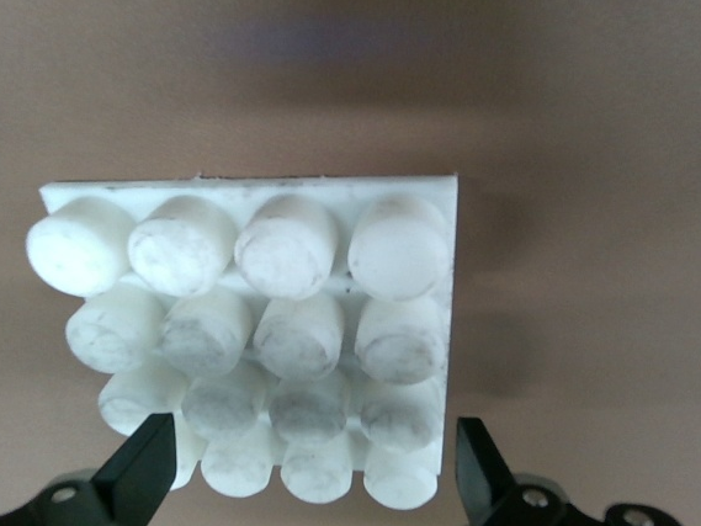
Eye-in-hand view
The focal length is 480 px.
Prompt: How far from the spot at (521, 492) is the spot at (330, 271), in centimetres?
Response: 7.6 cm

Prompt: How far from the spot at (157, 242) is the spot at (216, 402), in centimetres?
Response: 5.9 cm

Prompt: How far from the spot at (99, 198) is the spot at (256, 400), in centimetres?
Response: 8.1 cm

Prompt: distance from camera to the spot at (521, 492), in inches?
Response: 4.2 in

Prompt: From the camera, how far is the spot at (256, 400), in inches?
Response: 6.3 in

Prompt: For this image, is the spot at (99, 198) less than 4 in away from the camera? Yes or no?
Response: No

